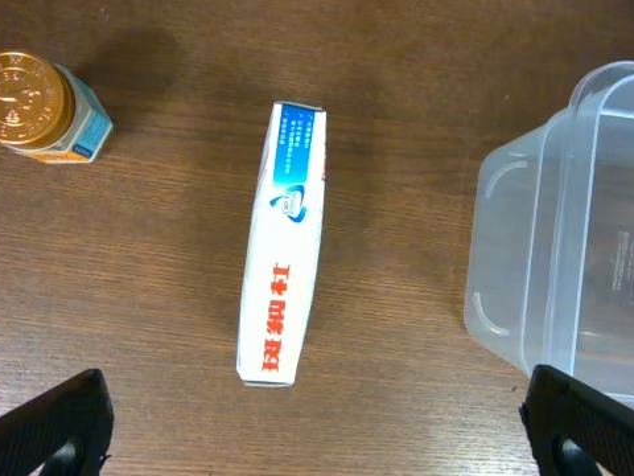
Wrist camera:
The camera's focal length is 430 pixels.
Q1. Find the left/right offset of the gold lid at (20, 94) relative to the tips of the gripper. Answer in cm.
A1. 12 cm to the left

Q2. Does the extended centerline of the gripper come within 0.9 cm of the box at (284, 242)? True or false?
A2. false

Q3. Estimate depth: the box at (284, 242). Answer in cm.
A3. 19 cm

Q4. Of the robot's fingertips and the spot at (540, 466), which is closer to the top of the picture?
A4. the robot's fingertips

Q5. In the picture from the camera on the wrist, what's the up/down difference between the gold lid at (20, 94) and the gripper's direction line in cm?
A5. 5 cm up

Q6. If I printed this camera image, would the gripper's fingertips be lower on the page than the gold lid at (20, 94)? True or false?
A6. true

